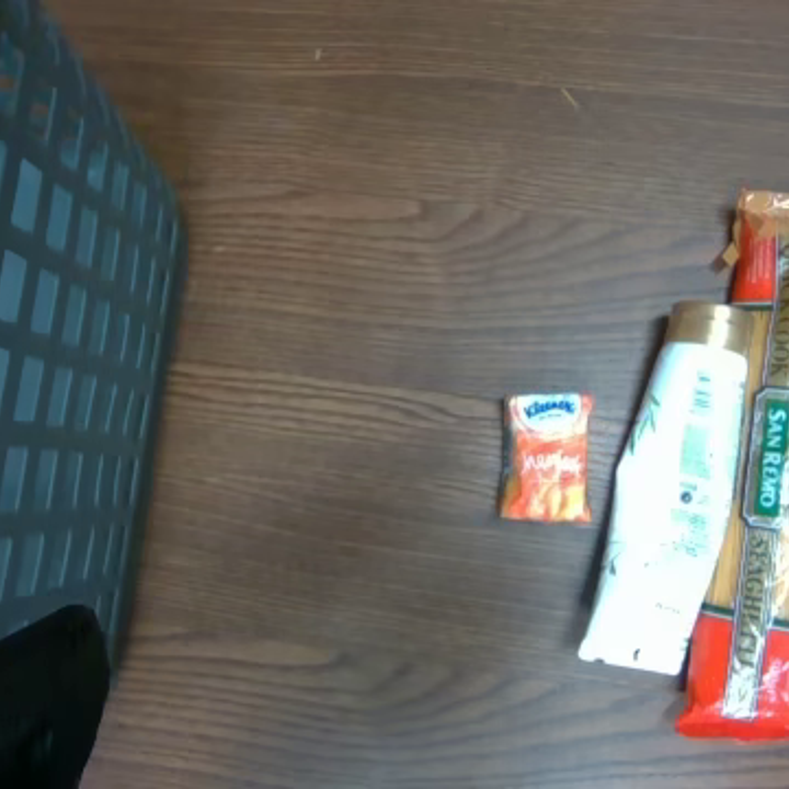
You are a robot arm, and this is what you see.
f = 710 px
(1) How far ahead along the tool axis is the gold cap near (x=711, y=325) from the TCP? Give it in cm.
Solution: 30.9
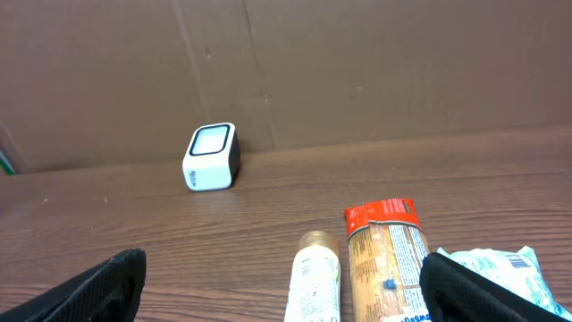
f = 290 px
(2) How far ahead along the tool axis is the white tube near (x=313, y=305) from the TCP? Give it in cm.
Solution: 9.5
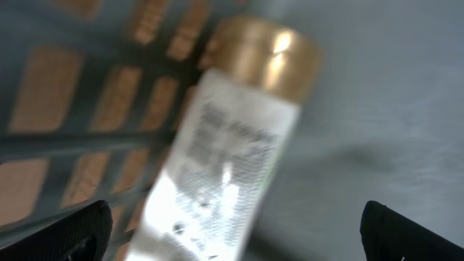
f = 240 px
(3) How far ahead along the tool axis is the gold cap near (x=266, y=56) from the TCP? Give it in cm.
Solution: 3.9
